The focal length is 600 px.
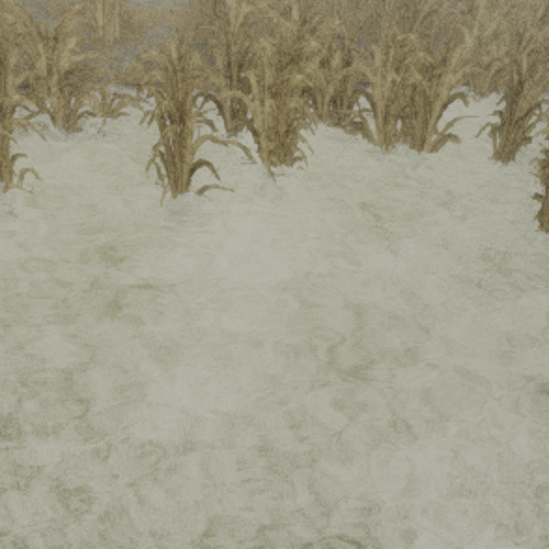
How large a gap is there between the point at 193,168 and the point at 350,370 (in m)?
2.57

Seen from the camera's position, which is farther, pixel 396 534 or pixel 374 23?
pixel 374 23

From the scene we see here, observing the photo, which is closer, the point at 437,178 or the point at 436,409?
the point at 436,409

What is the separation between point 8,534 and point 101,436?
92 cm

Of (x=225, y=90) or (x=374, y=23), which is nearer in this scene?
(x=225, y=90)

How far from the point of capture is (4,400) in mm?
4871

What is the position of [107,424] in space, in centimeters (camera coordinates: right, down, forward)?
(-127, 119, 476)

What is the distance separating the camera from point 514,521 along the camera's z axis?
4.08 metres

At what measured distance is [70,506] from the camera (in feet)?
13.7

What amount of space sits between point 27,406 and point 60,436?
1.33 ft

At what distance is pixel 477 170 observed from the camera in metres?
8.40

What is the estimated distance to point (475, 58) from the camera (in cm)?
919

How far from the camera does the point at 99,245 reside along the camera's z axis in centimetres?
655

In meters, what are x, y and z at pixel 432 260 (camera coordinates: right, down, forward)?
(1.82, -0.14, 6.69)

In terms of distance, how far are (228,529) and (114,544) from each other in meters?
0.75

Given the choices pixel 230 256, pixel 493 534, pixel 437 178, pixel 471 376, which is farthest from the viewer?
pixel 437 178

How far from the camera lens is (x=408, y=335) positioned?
18.7 feet

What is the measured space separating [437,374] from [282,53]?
13.6 ft

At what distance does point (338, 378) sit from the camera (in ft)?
17.2

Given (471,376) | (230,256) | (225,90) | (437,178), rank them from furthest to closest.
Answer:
(437,178)
(225,90)
(230,256)
(471,376)

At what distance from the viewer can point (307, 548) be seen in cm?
398

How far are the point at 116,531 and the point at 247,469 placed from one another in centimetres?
100

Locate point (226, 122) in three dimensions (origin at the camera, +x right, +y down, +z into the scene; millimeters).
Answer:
(-506, -1761, 7569)
